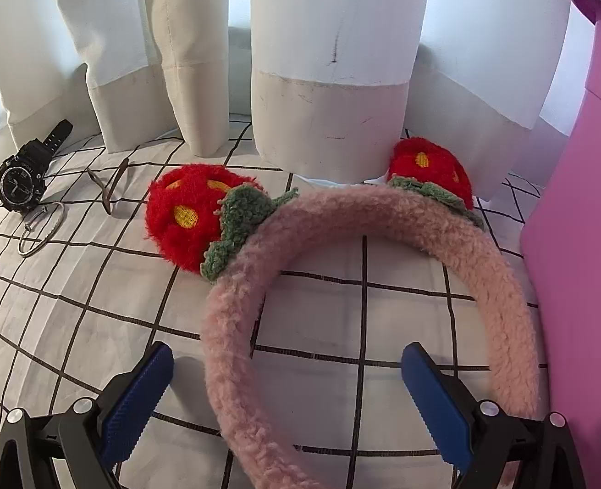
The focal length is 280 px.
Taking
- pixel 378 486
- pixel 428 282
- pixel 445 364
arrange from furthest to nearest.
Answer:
pixel 428 282 → pixel 445 364 → pixel 378 486

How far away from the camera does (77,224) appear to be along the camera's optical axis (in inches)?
6.07

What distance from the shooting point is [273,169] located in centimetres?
18.7

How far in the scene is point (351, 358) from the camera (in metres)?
0.11

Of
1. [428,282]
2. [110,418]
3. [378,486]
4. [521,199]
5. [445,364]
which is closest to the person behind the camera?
[110,418]

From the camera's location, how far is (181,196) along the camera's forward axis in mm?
120

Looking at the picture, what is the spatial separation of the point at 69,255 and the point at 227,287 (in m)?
0.13

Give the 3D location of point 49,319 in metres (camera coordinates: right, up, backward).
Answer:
(-0.142, -0.038, -0.108)

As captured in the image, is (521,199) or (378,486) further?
(521,199)

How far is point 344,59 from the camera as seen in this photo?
0.11 meters

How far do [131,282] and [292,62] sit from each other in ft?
0.46

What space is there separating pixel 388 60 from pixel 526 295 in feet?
0.52

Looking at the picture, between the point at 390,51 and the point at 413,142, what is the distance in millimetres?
61

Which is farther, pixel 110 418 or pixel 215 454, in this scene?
pixel 215 454

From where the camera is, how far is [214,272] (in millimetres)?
100

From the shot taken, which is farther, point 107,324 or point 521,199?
point 521,199

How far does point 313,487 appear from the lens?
0.06 meters

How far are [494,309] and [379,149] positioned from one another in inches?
4.39

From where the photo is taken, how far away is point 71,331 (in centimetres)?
10.7

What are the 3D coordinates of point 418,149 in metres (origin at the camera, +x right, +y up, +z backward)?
(0.072, 0.059, -0.155)

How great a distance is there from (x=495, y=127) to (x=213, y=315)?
0.19 m

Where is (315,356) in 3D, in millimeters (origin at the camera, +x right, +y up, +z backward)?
(7, -47, -112)

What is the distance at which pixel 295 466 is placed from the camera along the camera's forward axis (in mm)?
66
